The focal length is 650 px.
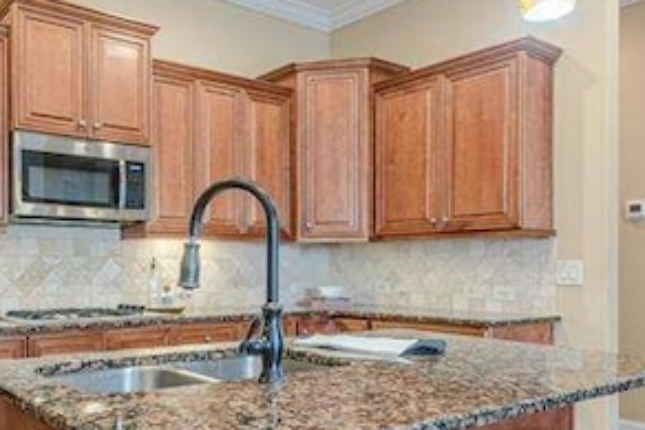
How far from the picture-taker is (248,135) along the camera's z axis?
13.7 feet

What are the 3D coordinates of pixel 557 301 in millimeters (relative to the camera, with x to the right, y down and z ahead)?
(1239, 484, 3810)

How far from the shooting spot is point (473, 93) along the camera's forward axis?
3941 mm

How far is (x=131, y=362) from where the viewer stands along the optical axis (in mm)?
1714

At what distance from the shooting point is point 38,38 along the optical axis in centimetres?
308

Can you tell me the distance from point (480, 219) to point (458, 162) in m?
0.37

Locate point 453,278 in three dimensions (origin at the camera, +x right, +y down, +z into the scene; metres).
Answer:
(0.79, 0.42, 4.32)

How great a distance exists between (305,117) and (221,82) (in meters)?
0.62

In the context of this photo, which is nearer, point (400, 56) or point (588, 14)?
point (588, 14)

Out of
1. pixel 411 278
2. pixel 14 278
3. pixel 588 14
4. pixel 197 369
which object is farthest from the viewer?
pixel 411 278

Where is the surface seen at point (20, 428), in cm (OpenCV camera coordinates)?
(-63, 45, 125)

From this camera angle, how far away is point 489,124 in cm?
386

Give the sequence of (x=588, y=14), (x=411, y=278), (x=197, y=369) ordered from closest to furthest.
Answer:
(x=197, y=369), (x=588, y=14), (x=411, y=278)

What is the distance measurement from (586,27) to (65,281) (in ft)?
10.3

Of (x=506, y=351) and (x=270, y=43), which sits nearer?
(x=506, y=351)

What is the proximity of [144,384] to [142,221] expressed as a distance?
75.6 inches

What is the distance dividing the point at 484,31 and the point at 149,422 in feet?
12.3

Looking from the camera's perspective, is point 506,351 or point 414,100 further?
point 414,100

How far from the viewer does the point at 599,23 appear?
380 centimetres

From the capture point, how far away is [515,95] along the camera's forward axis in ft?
12.4

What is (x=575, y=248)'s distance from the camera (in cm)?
376

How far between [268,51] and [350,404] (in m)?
3.93

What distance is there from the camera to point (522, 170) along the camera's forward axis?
12.3ft
